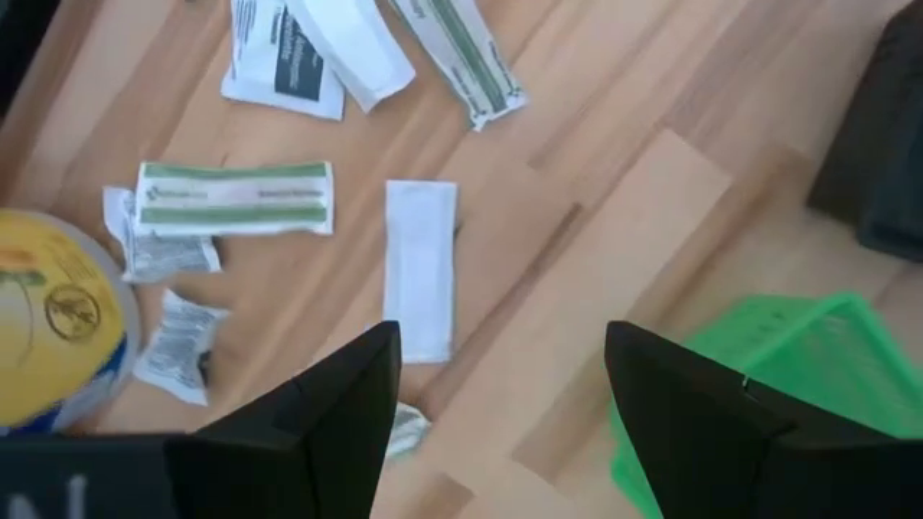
Question: Please report the distance between the lens and the plain white strip. Use cm. Leave out the unit.
Answer: 22.2

Question: Verify: width of the plain white strip > 1 cm? True or false?
Answer: True.

Question: The length of the plain white strip is what in cm? Leave out the unit.
Answer: 8.9

